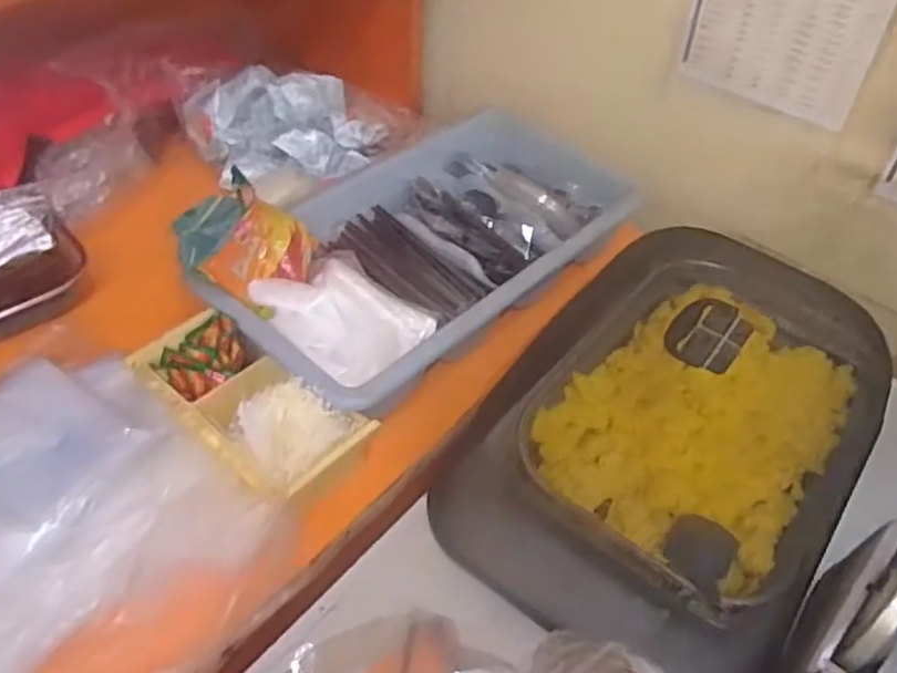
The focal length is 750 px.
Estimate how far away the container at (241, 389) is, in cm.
69.2
